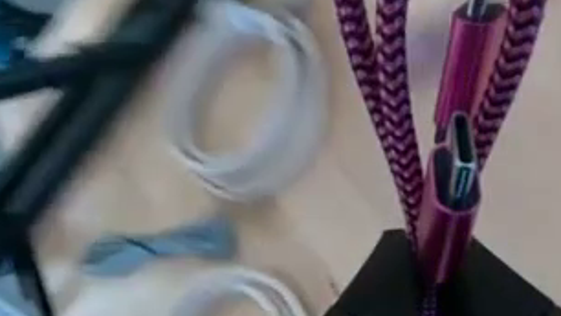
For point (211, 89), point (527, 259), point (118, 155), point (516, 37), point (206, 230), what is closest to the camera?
point (516, 37)

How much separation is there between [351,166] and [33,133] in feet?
1.219

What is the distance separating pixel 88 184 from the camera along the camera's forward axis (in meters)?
0.572

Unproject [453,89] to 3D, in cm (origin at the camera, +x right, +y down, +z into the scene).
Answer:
(2.6, -1.0, 8.5)

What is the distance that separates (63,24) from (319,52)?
14.17 inches

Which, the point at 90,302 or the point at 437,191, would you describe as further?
the point at 90,302

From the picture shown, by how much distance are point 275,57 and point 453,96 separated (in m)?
0.382

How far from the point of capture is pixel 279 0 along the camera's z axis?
47.5 cm

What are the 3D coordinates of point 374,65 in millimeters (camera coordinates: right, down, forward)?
(14, -14, 88)

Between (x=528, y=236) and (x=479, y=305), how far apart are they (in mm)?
250

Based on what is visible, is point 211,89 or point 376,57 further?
point 211,89

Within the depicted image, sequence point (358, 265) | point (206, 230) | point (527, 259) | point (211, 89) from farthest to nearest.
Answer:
point (211, 89)
point (206, 230)
point (358, 265)
point (527, 259)

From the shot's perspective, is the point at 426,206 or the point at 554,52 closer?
the point at 426,206

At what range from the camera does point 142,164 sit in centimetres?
53.1

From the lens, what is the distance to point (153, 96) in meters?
0.547

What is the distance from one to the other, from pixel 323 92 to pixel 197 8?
170 millimetres

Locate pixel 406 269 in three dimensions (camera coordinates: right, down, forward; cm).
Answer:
(1.9, 1.6, 8.6)

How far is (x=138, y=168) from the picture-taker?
531mm

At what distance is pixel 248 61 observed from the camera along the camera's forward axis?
1.572ft

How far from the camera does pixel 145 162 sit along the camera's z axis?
52.8cm

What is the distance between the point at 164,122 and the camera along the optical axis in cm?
52.7

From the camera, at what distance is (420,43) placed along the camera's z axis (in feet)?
1.237

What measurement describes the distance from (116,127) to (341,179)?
26.3 cm
